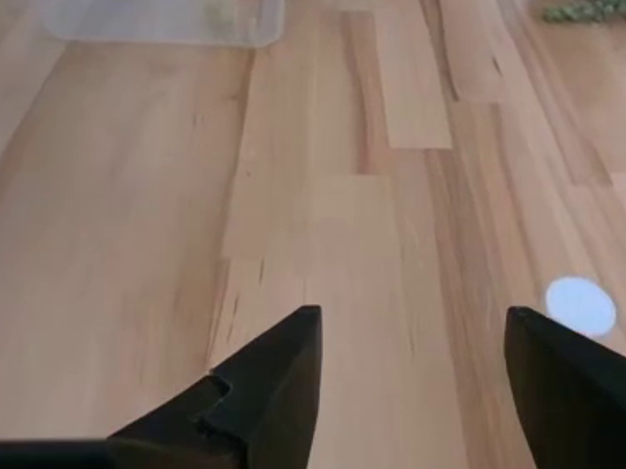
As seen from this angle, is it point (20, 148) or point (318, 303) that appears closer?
point (318, 303)

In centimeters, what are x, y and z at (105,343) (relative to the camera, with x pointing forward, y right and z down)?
(25.3, -9.2, 4.9)

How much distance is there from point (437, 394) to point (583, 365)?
0.17m

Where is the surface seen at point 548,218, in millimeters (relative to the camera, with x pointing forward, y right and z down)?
(299, 136, -9)

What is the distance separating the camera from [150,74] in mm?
392

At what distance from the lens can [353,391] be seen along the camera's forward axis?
0.770 ft

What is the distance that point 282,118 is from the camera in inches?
14.11

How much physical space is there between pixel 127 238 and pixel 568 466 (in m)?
0.26

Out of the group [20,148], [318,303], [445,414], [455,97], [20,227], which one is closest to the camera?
[445,414]

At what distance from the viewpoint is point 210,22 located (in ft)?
1.33

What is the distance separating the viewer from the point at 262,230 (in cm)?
29.6

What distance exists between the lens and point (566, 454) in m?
0.08

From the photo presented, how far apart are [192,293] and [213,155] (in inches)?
3.97

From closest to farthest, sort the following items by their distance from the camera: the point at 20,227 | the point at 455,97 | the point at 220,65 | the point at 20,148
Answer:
the point at 20,227 → the point at 20,148 → the point at 455,97 → the point at 220,65

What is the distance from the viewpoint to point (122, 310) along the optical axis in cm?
26.4

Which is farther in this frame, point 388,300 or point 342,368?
point 388,300

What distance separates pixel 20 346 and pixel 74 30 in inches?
10.48

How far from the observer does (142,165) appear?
330 millimetres

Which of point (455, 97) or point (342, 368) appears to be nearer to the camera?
point (342, 368)

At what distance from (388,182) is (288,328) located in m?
0.23

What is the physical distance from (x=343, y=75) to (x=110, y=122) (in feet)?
0.53

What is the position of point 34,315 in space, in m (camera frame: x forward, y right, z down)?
(0.263, -0.128, 0.037)

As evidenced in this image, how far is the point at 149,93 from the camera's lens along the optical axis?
37.6 cm
